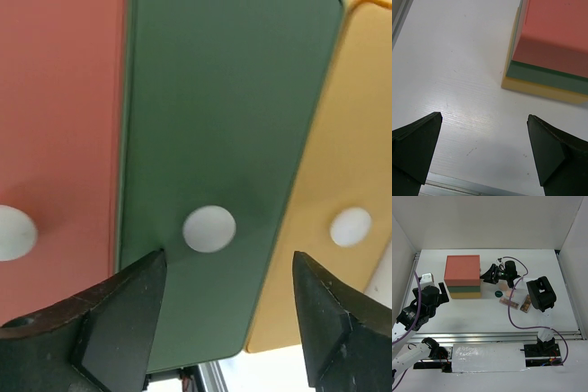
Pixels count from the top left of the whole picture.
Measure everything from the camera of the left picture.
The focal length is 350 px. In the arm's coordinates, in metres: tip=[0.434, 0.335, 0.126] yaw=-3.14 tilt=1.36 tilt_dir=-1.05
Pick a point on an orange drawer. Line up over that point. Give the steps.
Orange drawer: pixel (27, 135)
Spot straight below the gripper: (228, 258)
Error right in the image ≈ 0.021 m, ignoring height (the point only appears left of the landing spot because of the viewpoint)
Error up in the image ≈ 0.036 m
Image right, in the arm's axes = (cos(yaw), sin(yaw)) = (cos(-3.14), sin(-3.14)) = (-1.000, -0.002)
Image up, in the arm's axes = (-sin(yaw), cos(yaw)) = (0.002, -1.000)
Move = error right × image right + error up × image up = 0.021 × (-1.000, -0.002) + 0.036 × (0.002, -1.000) = (-0.021, -0.036) m
Target = tip + move = (0.434, 0.335) + (-0.021, -0.036) = (0.413, 0.299) m
Distance to move = √((-0.021)² + (-0.036)²) = 0.042 m
Lined up already (within 0.02 m)? 0.042 ≥ 0.02, so no
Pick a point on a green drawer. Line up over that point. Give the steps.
Green drawer: pixel (216, 162)
Spot straight below the gripper: (228, 258)
Error right in the image ≈ 0.017 m, ignoring height (the point only appears left of the landing spot because of the viewpoint)
Error up in the image ≈ 0.035 m
Image right, in the arm's axes = (cos(yaw), sin(yaw)) = (cos(-3.14), sin(-3.14)) = (-1.000, -0.002)
Image up, in the arm's axes = (-sin(yaw), cos(yaw)) = (0.002, -1.000)
Move = error right × image right + error up × image up = 0.017 × (-1.000, -0.002) + 0.035 × (0.002, -1.000) = (-0.017, -0.035) m
Target = tip + move = (0.434, 0.335) + (-0.017, -0.035) = (0.417, 0.300) m
Distance to move = √((-0.017)² + (-0.035)²) = 0.039 m
Lined up already (within 0.02 m)? 0.039 ≥ 0.02, so no
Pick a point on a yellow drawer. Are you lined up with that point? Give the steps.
Yellow drawer: pixel (378, 153)
Spot straight below the gripper: (228, 258)
Error right in the image ≈ 0.022 m
Error up in the image ≈ 0.047 m
Image right, in the arm's axes = (cos(yaw), sin(yaw)) = (cos(-3.14), sin(-3.14)) = (-1.000, -0.002)
Image up, in the arm's axes = (-sin(yaw), cos(yaw)) = (0.002, -1.000)
Move = error right × image right + error up × image up = 0.022 × (-1.000, -0.002) + 0.047 × (0.002, -1.000) = (-0.022, -0.047) m
Target = tip + move = (0.434, 0.335) + (-0.022, -0.047) = (0.412, 0.288) m
Distance to move = √((-0.022)² + (-0.047)²) = 0.052 m
Lined up (within 0.02 m)? 0.052 ≥ 0.02, so no
